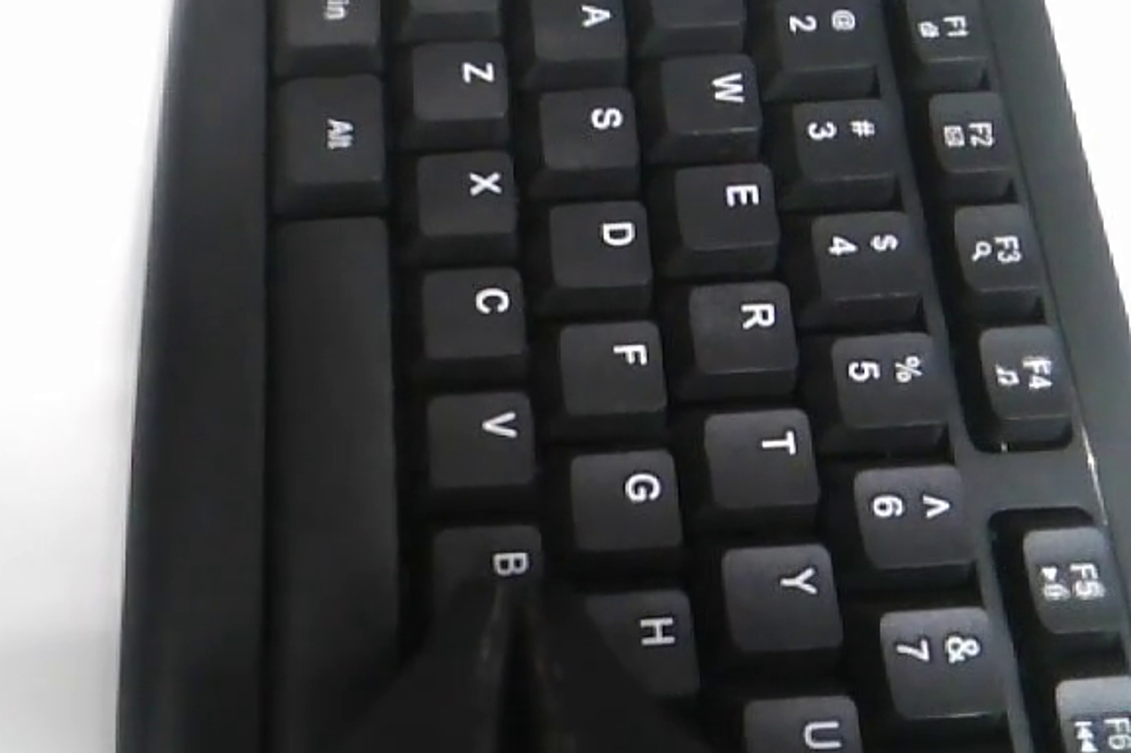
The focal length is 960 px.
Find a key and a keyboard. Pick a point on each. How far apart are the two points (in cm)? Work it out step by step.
Key: pixel (328, 118), depth ≈ 14.7 cm
Keyboard: pixel (702, 318), depth ≈ 13.7 cm
Difference in the image plane ≈ 6.3 cm
Depth difference = 14.7 − 13.7 = 1.0 cm
Distance = √(difference in the image plane² + depth difference²) = √(6.3² + 1.0²) = 6.4 cm
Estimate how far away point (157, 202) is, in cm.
15.1
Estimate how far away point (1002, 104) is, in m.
0.149
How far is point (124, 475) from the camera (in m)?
0.148
